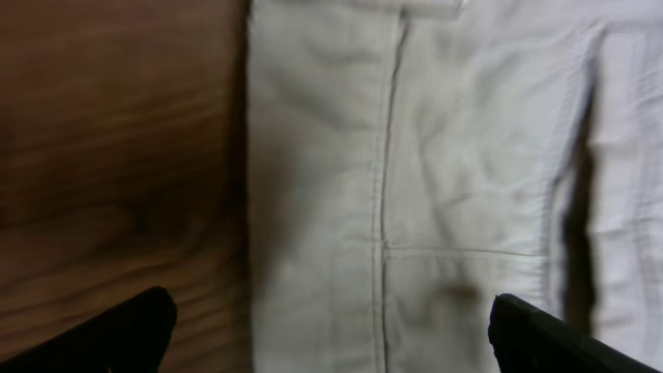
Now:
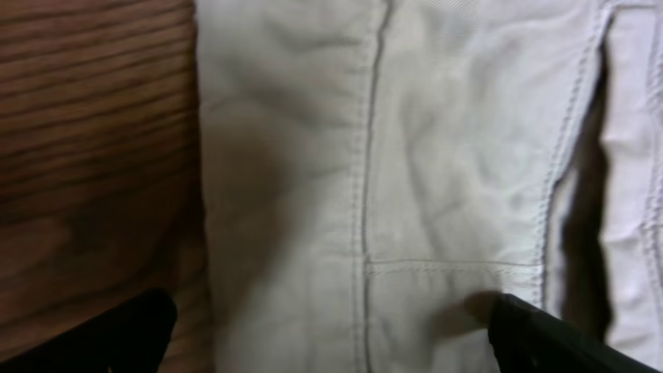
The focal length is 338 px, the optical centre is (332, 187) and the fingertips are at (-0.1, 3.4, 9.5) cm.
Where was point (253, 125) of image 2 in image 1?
[287, 130]
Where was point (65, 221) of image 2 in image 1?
[128, 208]
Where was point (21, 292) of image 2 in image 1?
[92, 266]
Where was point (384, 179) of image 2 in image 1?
[400, 175]
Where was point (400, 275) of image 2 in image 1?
[413, 261]
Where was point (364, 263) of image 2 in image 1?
[382, 249]
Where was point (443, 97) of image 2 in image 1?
[452, 104]
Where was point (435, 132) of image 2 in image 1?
[445, 133]
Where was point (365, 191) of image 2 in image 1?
[383, 184]
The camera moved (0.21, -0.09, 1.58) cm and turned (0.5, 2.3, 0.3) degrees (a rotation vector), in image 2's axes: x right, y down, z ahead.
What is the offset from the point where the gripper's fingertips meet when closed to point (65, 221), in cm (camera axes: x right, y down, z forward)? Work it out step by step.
Match in image 1: (128, 208)
Lens distortion: small
With the camera's turn undone = (128, 208) rotated by (-0.5, -2.3, -0.3) degrees = (109, 213)
Shift in x = 109 − 65 = 44 px
Pixels from centre = 109 − 332 = -223 px
Depth = (focal length × move right − pixels from centre × move ahead) / shift = (338 × 0.21 − (-223) × 1.58) / 44 = (70.98 − (-352.34)) / 44 = 423.32 / 44 = 9.6 cm
Right of the camera = (x − centre x) × depth / focal length = (65 − 332) × 9.6 / 338 = -7.6 cm
Down from the camera = (y − centre y) × depth / focal length = (221 − 187) × 9.6 / 338 = 1.0 cm
From the fingertips = (right, down, depth) − fingertips = (-7.6, 1.0, 9.6) − (-0.1, 3.4, 9.5) = (-7.5, -2.4, 0.1) cm
Between the fingers? no
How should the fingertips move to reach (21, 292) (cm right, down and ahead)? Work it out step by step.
Match in image 1: (92, 266)
Lens distortion: small
With the camera's turn undone = (92, 266) rotated by (-0.5, -2.3, -0.3) degrees = (71, 273)
Shift in x = 71 − 21 = 50 px
Pixels from centre = 71 − 332 = -261 px
Depth = (focal length × move right − pixels from centre × move ahead) / shift = (338 × 0.21 − (-261) × 1.58) / 50 = (70.98 − (-412.38)) / 50 = 483.36 / 50 = 9.7 cm
Right of the camera = (x − centre x) × depth / focal length = (21 − 332) × 9.7 / 338 = -8.9 cm
Down from the camera = (y − centre y) × depth / focal length = (292 − 187) × 9.7 / 338 = 3.0 cm
From the fingertips = (right, down, depth) − fingertips = (-8.9, 3.0, 9.7) − (-0.1, 3.4, 9.5) = (-8.8, -0.4, 0.2) cm
Between the fingers? no
